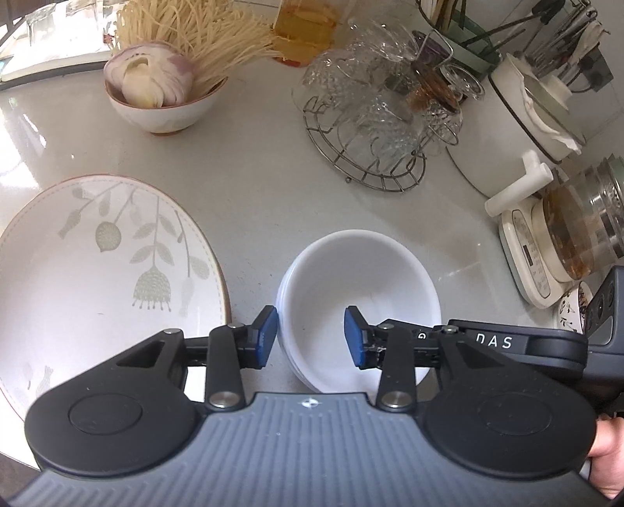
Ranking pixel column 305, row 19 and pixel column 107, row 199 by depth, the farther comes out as pixel column 305, row 19.
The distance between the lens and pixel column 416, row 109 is 22.4cm.
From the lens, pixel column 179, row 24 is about 17.9cm away.
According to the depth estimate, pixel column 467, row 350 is 8.3cm from the camera.
